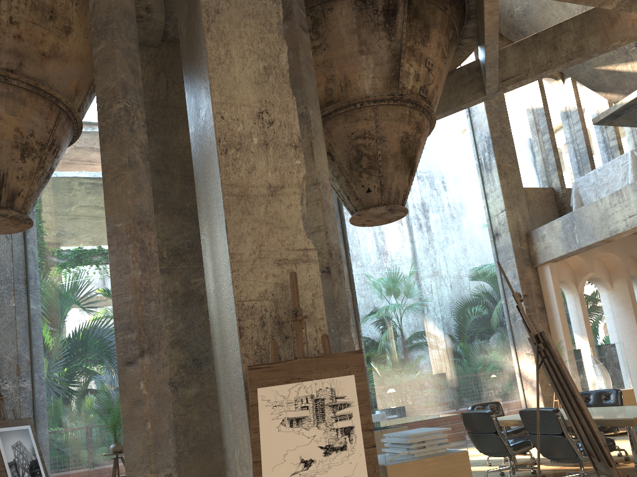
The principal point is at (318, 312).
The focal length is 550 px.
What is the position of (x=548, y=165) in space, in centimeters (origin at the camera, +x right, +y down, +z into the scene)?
(501, -320, 1189)

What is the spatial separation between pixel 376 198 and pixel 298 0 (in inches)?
98.0

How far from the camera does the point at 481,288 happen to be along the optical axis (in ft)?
175

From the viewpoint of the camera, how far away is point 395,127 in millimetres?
7040

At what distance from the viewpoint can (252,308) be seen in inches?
142

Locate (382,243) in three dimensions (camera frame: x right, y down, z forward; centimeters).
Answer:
(615, -662, 5225)

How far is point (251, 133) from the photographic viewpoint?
3857 mm

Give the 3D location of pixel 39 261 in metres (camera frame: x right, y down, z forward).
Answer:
(-19.83, -3.64, 38.86)

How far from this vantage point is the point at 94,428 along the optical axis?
3466cm

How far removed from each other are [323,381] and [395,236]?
1960 inches

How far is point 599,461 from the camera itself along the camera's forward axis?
12.2ft

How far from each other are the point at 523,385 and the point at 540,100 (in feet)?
20.5

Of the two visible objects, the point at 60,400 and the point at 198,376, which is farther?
the point at 60,400

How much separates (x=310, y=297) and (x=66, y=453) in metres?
34.6

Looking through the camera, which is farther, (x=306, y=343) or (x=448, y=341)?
(x=448, y=341)

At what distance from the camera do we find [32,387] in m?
8.13

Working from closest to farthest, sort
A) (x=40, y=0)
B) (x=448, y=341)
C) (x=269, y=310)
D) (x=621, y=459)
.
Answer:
1. (x=269, y=310)
2. (x=40, y=0)
3. (x=621, y=459)
4. (x=448, y=341)

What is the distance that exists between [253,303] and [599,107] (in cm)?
1252

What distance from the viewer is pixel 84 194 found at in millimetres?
40652

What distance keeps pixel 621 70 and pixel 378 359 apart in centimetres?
3776

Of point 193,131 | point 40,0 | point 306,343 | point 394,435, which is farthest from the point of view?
point 394,435

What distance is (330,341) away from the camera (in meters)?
5.37

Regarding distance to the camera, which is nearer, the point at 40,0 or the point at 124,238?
the point at 124,238
